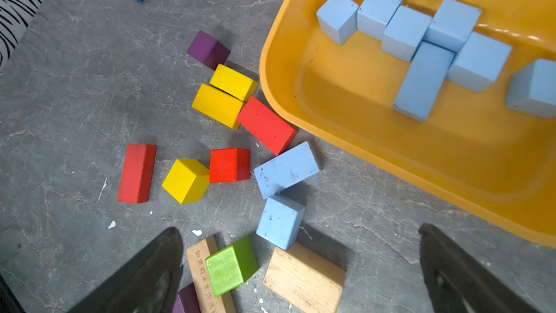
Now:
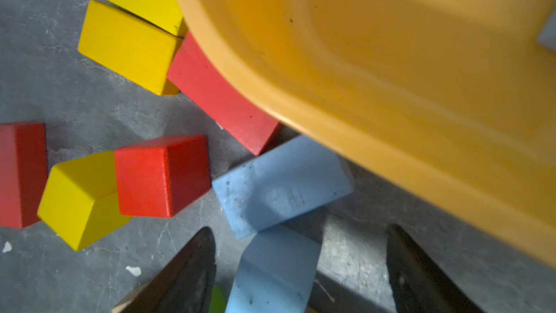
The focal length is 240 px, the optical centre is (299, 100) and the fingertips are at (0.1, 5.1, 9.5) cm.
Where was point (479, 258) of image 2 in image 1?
[379, 207]
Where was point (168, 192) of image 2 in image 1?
[236, 171]
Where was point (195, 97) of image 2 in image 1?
[250, 129]
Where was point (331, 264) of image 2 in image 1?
[310, 218]
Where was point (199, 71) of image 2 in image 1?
[253, 117]
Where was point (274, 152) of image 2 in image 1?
[284, 154]
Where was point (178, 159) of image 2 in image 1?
[240, 157]
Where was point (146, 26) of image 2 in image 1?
[228, 96]
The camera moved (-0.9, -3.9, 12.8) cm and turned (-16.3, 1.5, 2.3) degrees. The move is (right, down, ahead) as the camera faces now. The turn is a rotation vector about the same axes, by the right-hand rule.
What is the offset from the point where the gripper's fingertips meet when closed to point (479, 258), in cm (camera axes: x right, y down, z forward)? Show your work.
In image 1: (379, 207)
Lens distortion: small
With the camera's turn undone = (379, 207) rotated by (16.3, -1.5, -2.3) degrees = (369, 129)
Shift in y = 129 − 258 = -129 px
Pixels from centre = 129 − 100 = 29 px
Depth = (focal length × move down − pixels from centre × move ahead) ÷ shift = (240 × (-3.9) − 29 × 12.8) ÷ (-129) = (-936 − 371.2) ÷ (-129) = -1307.2 ÷ (-129) = 10.1 cm
Right of the camera ≈ 7.6 cm
Down from the camera ≈ 6.2 cm
Offset = (right, down, depth) − fingertips = (7.6, 6.2, 10.1) − (0.1, 5.1, 9.5) = (7.5, 1.1, 0.6) cm
Is that point where the fingertips would close? no
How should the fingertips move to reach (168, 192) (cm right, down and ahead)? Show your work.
In image 1: (236, 171)
Lens distortion: small
With the camera's turn undone = (236, 171) rotated by (16.3, -1.5, -2.3) degrees = (234, 103)
Shift in y = 103 − 192 = -89 px
Pixels from centre = 103 − 100 = 3 px
Depth = (focal length × move down − pixels from centre × move ahead) ÷ shift = (240 × (-3.9) − 3 × 12.8) ÷ (-89) = (-936 − 38.4) ÷ (-89) = -974.4 ÷ (-89) = 10.9 cm
Right of the camera ≈ -6.0 cm
Down from the camera ≈ 3.9 cm
Offset = (right, down, depth) − fingertips = (-6.0, 3.9, 10.9) − (0.1, 5.1, 9.5) = (-6.1, -1.2, 1.4) cm
Is that point where the fingertips would close? no
